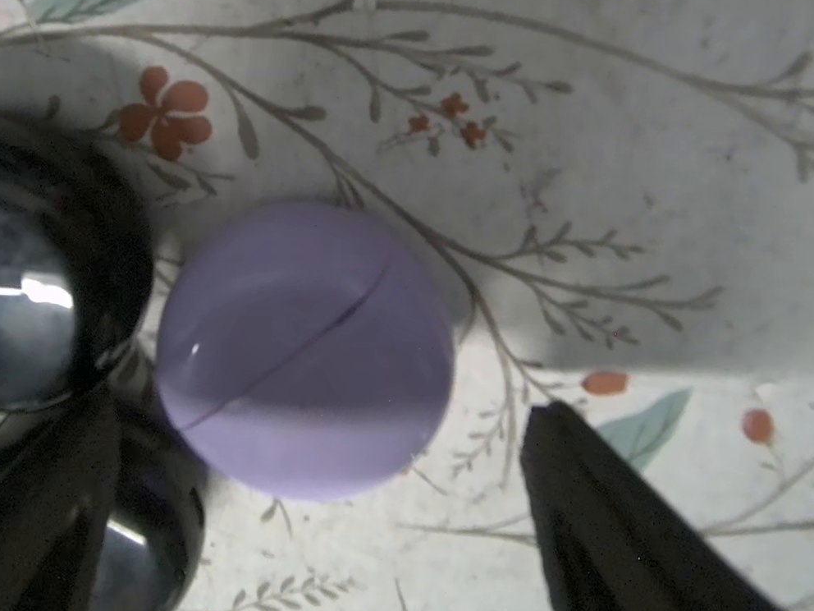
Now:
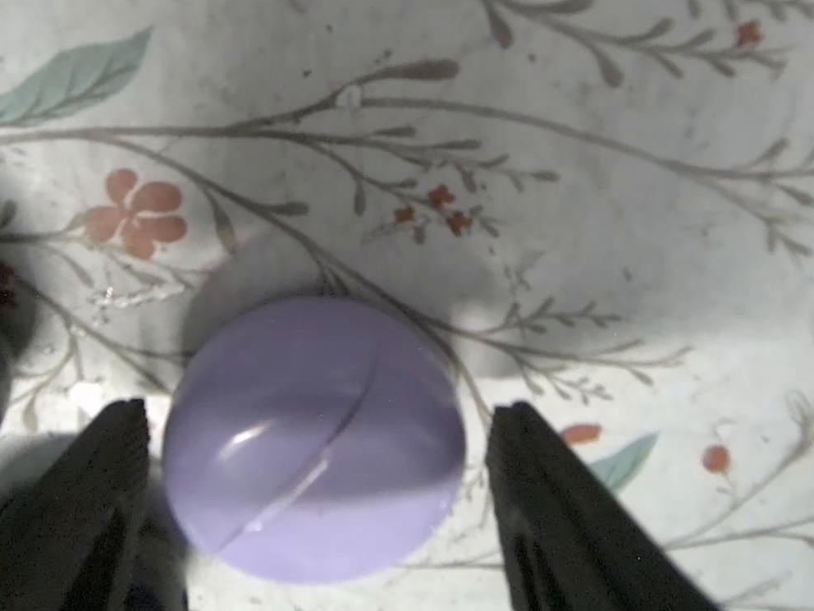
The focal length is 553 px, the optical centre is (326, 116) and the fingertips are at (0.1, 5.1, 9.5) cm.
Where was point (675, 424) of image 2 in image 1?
[710, 379]
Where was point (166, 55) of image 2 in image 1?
out of view
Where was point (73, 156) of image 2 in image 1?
[112, 53]
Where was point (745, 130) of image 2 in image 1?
[765, 42]
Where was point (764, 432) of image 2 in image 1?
[811, 397]
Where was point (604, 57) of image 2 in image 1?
out of view
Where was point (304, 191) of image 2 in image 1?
[322, 95]
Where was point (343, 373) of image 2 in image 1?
[338, 280]
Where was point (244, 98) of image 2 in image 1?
out of view
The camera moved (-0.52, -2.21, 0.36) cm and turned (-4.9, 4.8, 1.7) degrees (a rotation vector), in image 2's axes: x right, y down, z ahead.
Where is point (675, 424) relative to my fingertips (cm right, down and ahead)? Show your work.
Same point in image 1: (710, 379)
Lens distortion: small
Without the rotation = (710, 379) rotated by (4.9, -4.8, -1.7) degrees = (640, 302)
Shift in y = 302 - 424 = -122 px
Pixels from centre = 302 - 116 = 186 px
Depth = (focal length · move down - pixels from centre · move ahead) / shift = (553 · (-2.21) - 186 · 0.36) / (-122) = (-1222.13 - 66.96) / (-122) = -1289.09 / (-122) = 10.6 cm
Right of the camera ≈ 6.7 cm
Down from the camera ≈ 5.5 cm
Offset = (right, down, depth) - fingertips = (6.7, 5.5, 10.6) - (0.1, 5.1, 9.5) = (6.6, 0.4, 1.1) cm
Would closing now pinch that exact spot? no
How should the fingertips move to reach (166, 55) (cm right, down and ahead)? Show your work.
Same point in image 1: out of view, so can't triangulate
Depth by eye ≈ 7.9 cm
Right of the camera = (x - centre x) · depth / focal length = (166 - 326) · 7.9 / 553 = -2.3 cm
Down from the camera = (y - centre y) · depth / focal length = (55 - 116) · 7.9 / 553 = -0.9 cm
Offset = (right, down, depth) - fingertips = (-2.3, -0.9, 7.9) - (0.1, 5.1, 9.5) = (-2.4, -6.0, -1.6) cm
Would closing now pinch that exact spot? no
